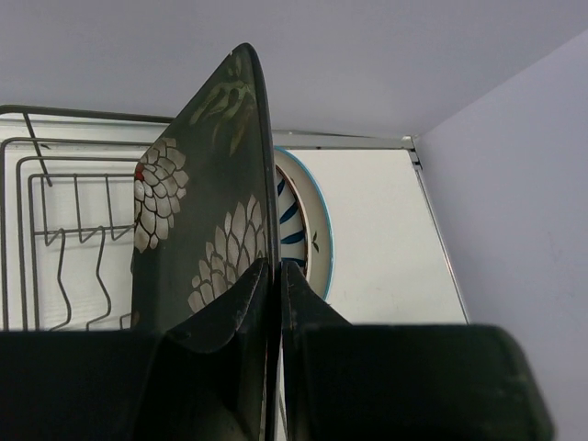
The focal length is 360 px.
I'm trying to tell which is farther from the camera, the spot at pixel (69, 187) or the dark plate at (207, 211). Answer in a sentence.
Comparing how far the spot at pixel (69, 187) and the dark plate at (207, 211) are from the camera, the farther is the spot at pixel (69, 187).

the depth at the spot at pixel (117, 219)? Answer in a sentence.
The spot at pixel (117, 219) is at a depth of 40.8 centimeters.

The prong at (60, 273) vs the spot at pixel (448, 156), which is nearer the lens? Answer in a sentence.
Between the prong at (60, 273) and the spot at pixel (448, 156), the one more in the foreground is the prong at (60, 273).

Please compute the straight-line distance between the prong at (60, 273) and the dark plate at (207, 211). Answer in a sentence.
The vector from the prong at (60, 273) to the dark plate at (207, 211) has a length of 26.1 centimeters.

The spot at pixel (329, 27) or the spot at pixel (197, 228): which one is farther away from the camera? Answer in a sentence.
Of the spot at pixel (329, 27) and the spot at pixel (197, 228), the one sitting further away is the spot at pixel (329, 27).

Please tell me the depth of the spot at pixel (534, 41) as seen from the camera. Answer in a sentence.
The spot at pixel (534, 41) is at a depth of 49.6 centimeters.

Does the spot at pixel (254, 304) lie beyond 5.3 centimeters of the camera?
Yes.

